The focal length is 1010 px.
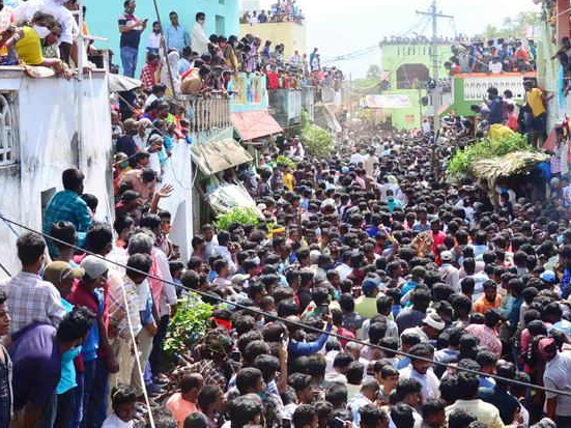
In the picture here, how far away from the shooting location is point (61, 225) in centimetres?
767

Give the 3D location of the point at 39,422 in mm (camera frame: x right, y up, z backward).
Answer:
(-1544, -1322, -6694)

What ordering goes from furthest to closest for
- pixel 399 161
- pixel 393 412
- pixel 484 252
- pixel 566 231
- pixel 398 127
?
pixel 398 127
pixel 399 161
pixel 566 231
pixel 484 252
pixel 393 412

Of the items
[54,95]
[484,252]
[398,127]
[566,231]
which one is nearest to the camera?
[54,95]

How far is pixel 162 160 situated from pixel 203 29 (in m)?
10.2

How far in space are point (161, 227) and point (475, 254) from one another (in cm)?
374

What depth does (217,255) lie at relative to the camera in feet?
42.6

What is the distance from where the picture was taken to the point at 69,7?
11906mm

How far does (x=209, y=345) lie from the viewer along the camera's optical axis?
927 cm

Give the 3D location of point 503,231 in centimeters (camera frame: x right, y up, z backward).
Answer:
(321, -26, -1472)

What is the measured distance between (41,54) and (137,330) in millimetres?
2991

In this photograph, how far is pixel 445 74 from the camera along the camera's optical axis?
235 feet

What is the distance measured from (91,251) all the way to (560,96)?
17.1 metres

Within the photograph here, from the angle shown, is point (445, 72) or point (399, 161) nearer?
point (399, 161)

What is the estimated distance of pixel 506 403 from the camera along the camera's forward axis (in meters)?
7.51

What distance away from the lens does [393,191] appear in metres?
20.5

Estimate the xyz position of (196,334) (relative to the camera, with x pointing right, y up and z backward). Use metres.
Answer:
(-0.86, -1.18, -10.13)

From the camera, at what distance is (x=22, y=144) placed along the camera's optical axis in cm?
891

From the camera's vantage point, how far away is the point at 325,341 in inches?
354

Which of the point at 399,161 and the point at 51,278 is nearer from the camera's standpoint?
the point at 51,278

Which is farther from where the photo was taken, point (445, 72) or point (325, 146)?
point (445, 72)

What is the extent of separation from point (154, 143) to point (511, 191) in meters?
9.66

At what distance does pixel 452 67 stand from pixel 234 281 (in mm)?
30834
